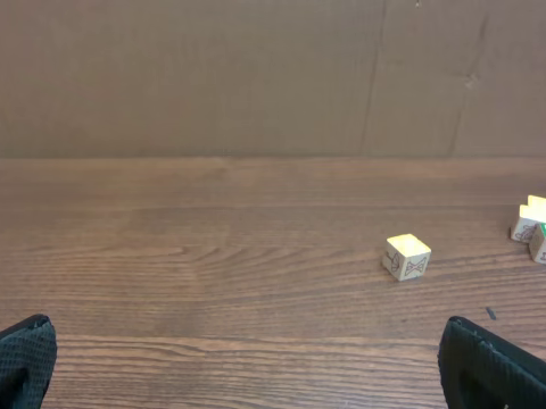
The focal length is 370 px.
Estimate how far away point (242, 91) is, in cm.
57.8
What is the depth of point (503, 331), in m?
0.298
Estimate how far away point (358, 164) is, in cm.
58.4
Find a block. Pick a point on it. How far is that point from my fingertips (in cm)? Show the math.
Where the fingertips would meet: pixel (239, 336), depth ≈ 9.5 cm
Block: pixel (406, 257), depth ≈ 34.0 cm
Ahead = object depth - fingertip depth = 34.0 - 9.5 = 24.5 cm
Right of the fingertips ≈ 15.2 cm
Down from the fingertips ≈ 1.4 cm
Distance = √(ahead² + right² + down²) = √(24.5² + 15.2² + 1.4²) = 28.9 cm
